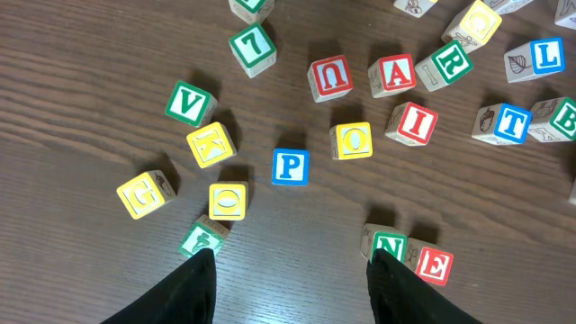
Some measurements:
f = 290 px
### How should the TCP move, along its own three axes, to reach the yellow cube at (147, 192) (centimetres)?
left by 12, down by 5, forward by 13

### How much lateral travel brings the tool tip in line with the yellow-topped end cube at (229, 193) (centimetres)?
left by 5

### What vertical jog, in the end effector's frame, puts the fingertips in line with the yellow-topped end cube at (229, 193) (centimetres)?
down by 6

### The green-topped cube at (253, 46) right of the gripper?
nope

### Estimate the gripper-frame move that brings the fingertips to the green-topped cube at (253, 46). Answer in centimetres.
left by 3, up by 5, forward by 19

